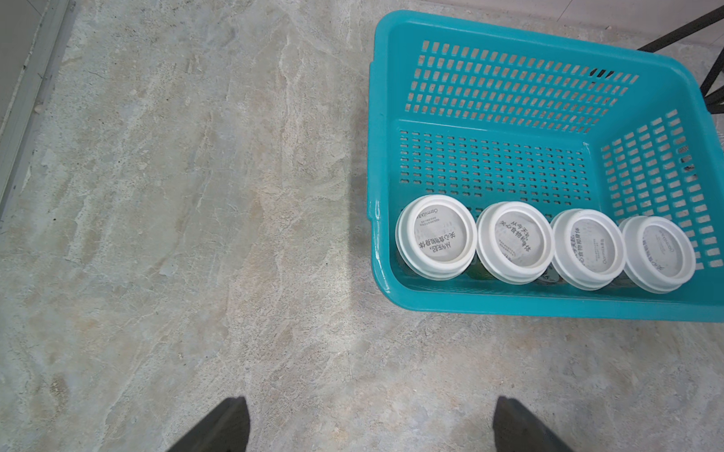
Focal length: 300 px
At what distance from the camera does the point at (79,314) appear? (in mm)
Answer:
273 millimeters
How far does the point at (263,276) lie from the point of view of this shot? (in mm)
Answer:
301 millimeters
Estimate how far from the lens the point at (246,140) is. (in mm)
Answer:
344 millimeters
I'm wondering how far the point at (314,196) is from the point at (636,283). (in mm)
Answer:
327 millimeters
How distant is the point at (263,276) from the point at (126,326)? (in mm)
Answer:
121 millimeters
Between the point at (79,314) and the point at (572,44), how far is it? (in mm)
Answer:
522 millimeters
How far is the point at (314,196) from where the picture was taken? (in mm)
Answer:
333 millimeters
